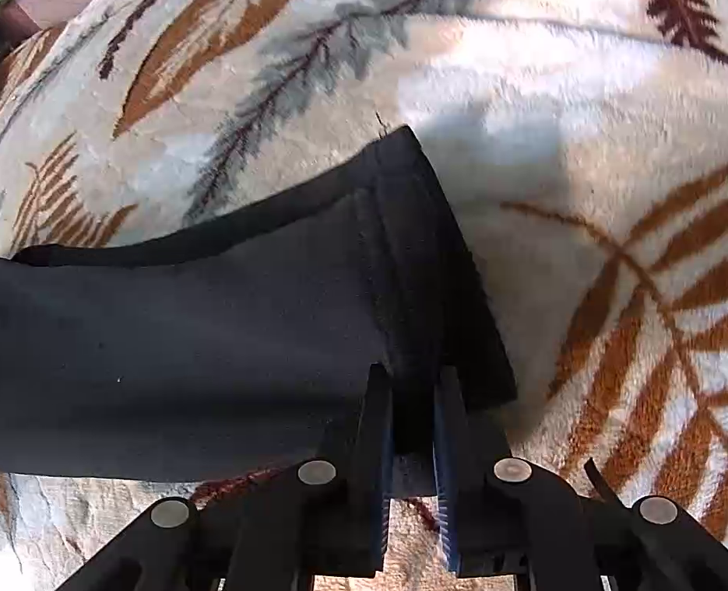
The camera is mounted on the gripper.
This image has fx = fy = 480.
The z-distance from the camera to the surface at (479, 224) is 155 mm.
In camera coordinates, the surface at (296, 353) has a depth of 152 mm.
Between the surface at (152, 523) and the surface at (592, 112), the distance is 176 mm.
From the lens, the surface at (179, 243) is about 207 mm away.
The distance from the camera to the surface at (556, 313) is 137 mm.
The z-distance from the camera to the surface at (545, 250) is 143 mm.
